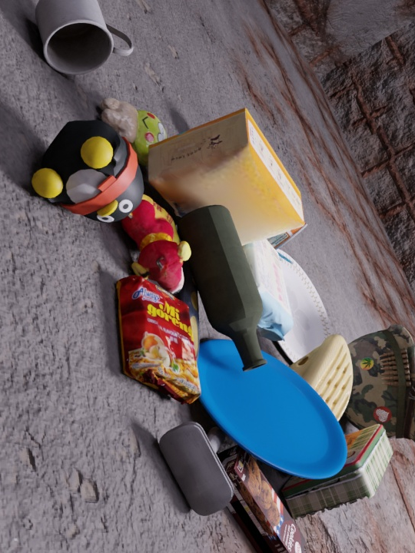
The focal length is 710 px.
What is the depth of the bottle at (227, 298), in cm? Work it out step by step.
Edge pixels: (198, 208), (257, 367)
Real span ≈ 21.2 cm
Span in pixels = √((257 - 198)² + (367 - 208)²) = 170 px
Distance from the camera = focal length · real span / span in pixels = 710 · 21.2 / 170 = 88.5 cm
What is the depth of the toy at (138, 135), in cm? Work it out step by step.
Edge pixels: (101, 103), (148, 158)
Real span ≈ 9.7 cm
Span in pixels = √((148 - 101)² + (158 - 103)²) = 72 px
Distance from the camera = focal length · real span / span in pixels = 710 · 9.7 / 72 = 95.7 cm
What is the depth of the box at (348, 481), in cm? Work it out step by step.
Edge pixels: (283, 493), (393, 452)
Real span ≈ 15.9 cm
Span in pixels = √((393 - 283)² + (493 - 452)²) = 117 px
Distance from the camera = focal length · real span / span in pixels = 710 · 15.9 / 117 = 96.5 cm
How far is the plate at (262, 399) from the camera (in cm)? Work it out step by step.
Edge pixels: (200, 343), (338, 472)
Real span ≈ 22.8 cm
Span in pixels = √((338 - 200)² + (472 - 343)²) = 189 px
Distance from the camera = focal length · real span / span in pixels = 710 · 22.8 / 189 = 85.7 cm
